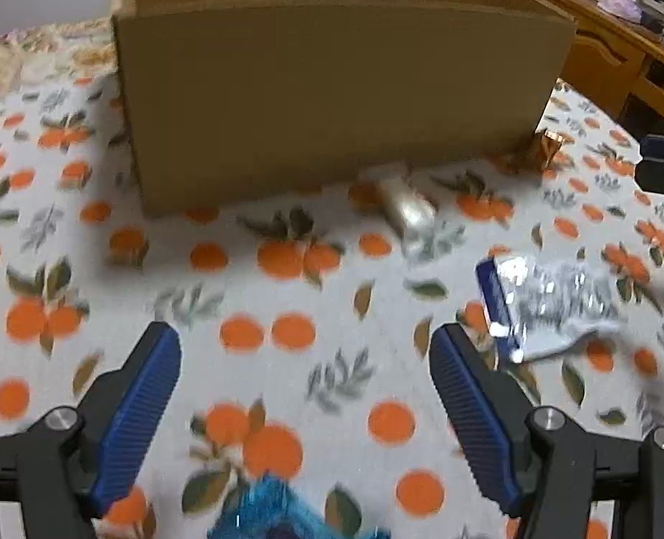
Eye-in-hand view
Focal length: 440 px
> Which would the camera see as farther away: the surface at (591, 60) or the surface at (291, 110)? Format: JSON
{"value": "surface at (591, 60)"}
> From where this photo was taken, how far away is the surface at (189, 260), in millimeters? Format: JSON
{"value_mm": 226}
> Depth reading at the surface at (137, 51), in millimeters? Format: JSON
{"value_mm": 157}
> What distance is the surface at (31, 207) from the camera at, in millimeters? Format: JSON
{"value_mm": 229}
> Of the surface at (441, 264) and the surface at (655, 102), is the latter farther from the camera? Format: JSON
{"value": true}
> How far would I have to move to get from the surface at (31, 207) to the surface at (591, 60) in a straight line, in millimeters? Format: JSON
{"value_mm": 1595}
